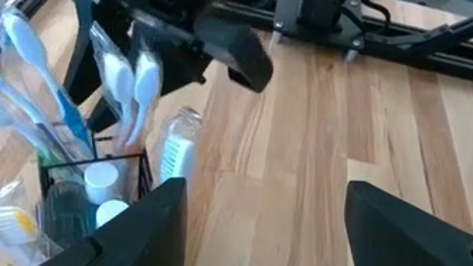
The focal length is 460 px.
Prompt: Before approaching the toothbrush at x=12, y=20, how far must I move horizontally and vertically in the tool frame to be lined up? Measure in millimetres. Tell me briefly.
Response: It's 133 mm to the left and 25 mm up.

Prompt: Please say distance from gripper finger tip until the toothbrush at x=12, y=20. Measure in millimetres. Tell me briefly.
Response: The toothbrush at x=12, y=20 sits 212 mm from the gripper's fingertips.

